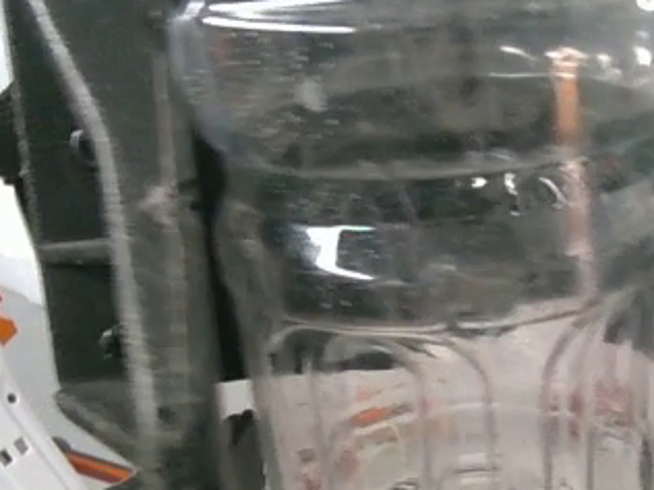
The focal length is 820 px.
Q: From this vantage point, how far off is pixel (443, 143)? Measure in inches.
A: approx. 3.2 inches
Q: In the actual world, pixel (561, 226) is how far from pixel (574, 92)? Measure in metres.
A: approx. 0.013 metres
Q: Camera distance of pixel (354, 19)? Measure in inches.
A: approx. 3.1 inches
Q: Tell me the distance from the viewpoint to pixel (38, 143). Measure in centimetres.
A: approx. 13.0 centimetres
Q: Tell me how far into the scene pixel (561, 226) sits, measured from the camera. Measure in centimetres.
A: approx. 8.0 centimetres
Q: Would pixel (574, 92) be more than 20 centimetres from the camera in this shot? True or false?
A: false
